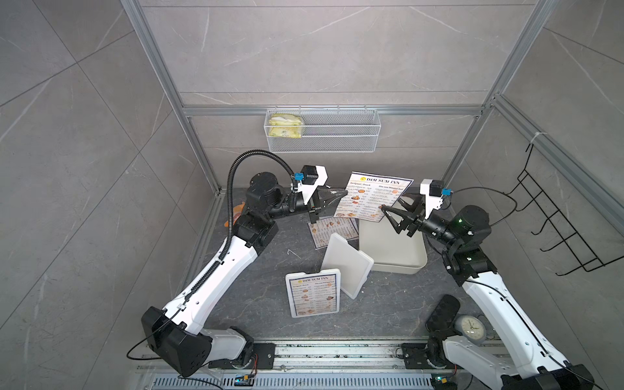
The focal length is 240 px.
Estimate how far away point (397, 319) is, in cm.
82.8
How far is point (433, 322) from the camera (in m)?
0.795
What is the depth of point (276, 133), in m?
0.884
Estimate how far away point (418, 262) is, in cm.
95.8
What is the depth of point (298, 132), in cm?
88.8
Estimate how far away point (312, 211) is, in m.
0.519
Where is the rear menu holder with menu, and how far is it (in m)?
(355, 265), 0.752 m
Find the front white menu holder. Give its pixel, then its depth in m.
(318, 293), 0.763 m
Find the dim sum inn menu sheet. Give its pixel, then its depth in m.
(316, 294), 0.767 m
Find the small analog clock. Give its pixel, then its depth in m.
(470, 327), 0.768 m
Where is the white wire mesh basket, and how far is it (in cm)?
(356, 132), 90.6 cm
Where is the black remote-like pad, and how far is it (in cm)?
(444, 316), 80.5 cm
